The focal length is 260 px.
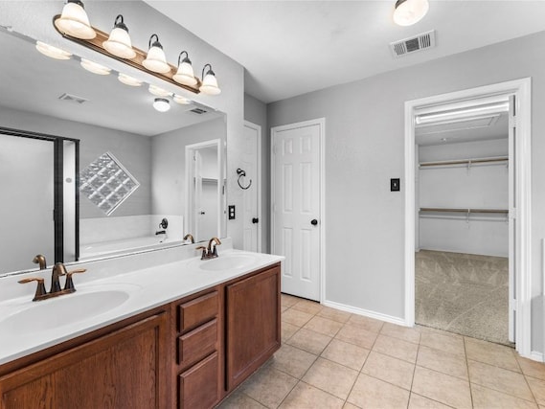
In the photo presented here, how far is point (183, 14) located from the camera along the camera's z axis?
5.82ft

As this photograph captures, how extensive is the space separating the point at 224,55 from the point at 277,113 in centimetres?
120

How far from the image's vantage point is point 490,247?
5.33m

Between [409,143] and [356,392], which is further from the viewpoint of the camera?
[409,143]

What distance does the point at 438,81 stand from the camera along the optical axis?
239 centimetres

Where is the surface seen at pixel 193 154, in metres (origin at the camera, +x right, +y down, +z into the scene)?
(-0.62, -0.39, 2.03)

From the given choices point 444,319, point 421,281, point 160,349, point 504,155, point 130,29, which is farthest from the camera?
point 504,155

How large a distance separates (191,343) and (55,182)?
3.56ft

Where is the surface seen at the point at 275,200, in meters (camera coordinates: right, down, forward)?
(0.03, -0.05, 3.39)

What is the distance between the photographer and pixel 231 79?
2360mm

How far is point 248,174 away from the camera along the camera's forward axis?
3.07 metres

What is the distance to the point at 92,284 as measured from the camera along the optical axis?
1371 mm

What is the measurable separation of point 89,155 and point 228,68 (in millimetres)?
1430

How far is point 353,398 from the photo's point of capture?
64.0 inches

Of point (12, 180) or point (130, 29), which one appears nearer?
point (12, 180)

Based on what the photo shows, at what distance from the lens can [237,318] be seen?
5.17 feet

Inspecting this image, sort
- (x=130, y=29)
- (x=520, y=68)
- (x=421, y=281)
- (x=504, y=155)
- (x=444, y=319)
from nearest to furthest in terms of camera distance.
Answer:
1. (x=130, y=29)
2. (x=520, y=68)
3. (x=444, y=319)
4. (x=421, y=281)
5. (x=504, y=155)

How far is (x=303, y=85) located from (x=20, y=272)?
9.28 ft

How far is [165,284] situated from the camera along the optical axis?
1363 mm

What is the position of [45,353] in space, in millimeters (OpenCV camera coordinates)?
(-733, 482, 829)

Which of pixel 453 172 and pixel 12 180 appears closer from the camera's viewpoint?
pixel 12 180

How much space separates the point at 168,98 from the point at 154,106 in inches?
4.8

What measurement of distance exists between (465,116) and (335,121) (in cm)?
235
